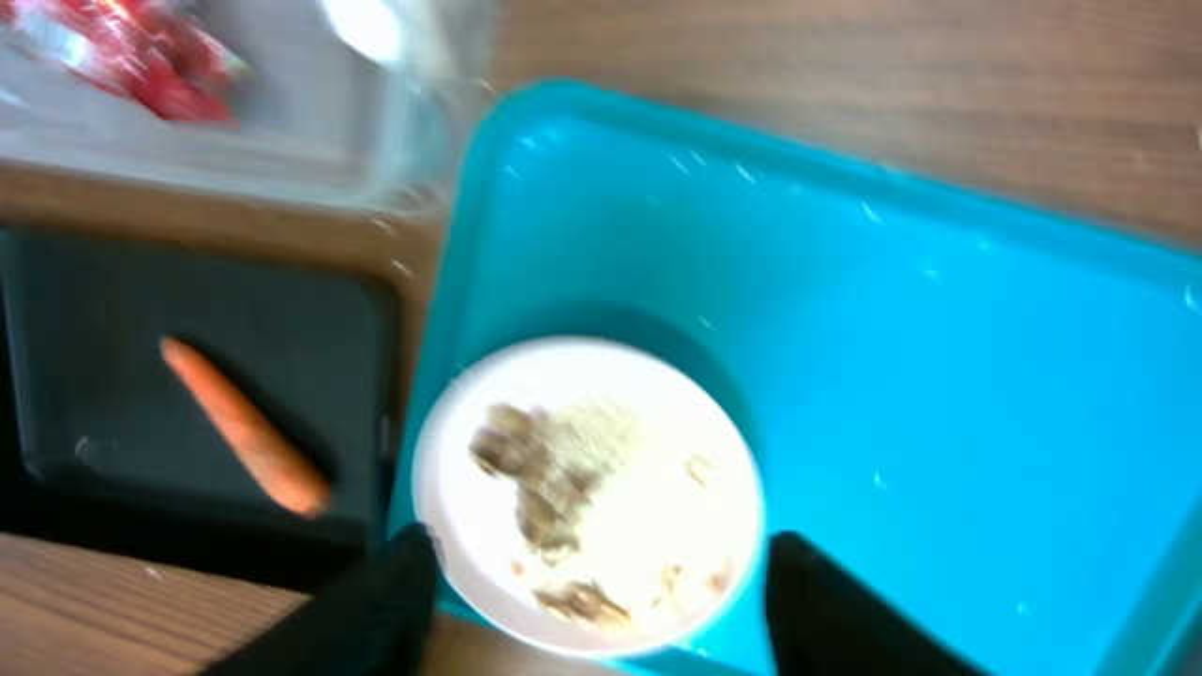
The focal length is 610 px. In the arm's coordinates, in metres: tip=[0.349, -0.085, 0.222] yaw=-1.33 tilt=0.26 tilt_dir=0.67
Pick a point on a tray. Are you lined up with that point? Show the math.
Tray: pixel (126, 481)
Where the gripper would land: (650, 310)
Gap right in the image ≈ -0.328 m
Gap up in the image ≈ -0.121 m
Image right, in the arm's axes = (cos(yaw), sin(yaw)) = (cos(-1.33), sin(-1.33)) = (0.238, -0.971)
Image up, in the arm's axes = (-sin(yaw), cos(yaw)) = (0.971, 0.238)
Move = gap right · image right + gap up · image up = -0.328 · (0.238, -0.971) + (-0.121) · (0.971, 0.238) = (-0.196, 0.290) m
Target = tip + move = (0.349, -0.085) + (-0.196, 0.290) = (0.153, 0.205) m
Length of the move = √((-0.196)² + 0.290²) = 0.350 m
Lined up (within 0.02 m)? 0.350 ≥ 0.02, so no
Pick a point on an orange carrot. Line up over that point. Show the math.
Orange carrot: pixel (290, 479)
Where the gripper would land: (650, 310)
Gap right in the image ≈ -0.197 m
Gap up in the image ≈ -0.098 m
Image right, in the arm's axes = (cos(yaw), sin(yaw)) = (cos(-1.33), sin(-1.33)) = (0.238, -0.971)
Image up, in the arm's axes = (-sin(yaw), cos(yaw)) = (0.971, 0.238)
Move = gap right · image right + gap up · image up = -0.197 · (0.238, -0.971) + (-0.098) · (0.971, 0.238) = (-0.142, 0.168) m
Target = tip + move = (0.349, -0.085) + (-0.142, 0.168) = (0.207, 0.083) m
Length of the move = √((-0.142)² + 0.168²) = 0.220 m
Already lined up (within 0.02 m)? 0.220 ≥ 0.02, so no
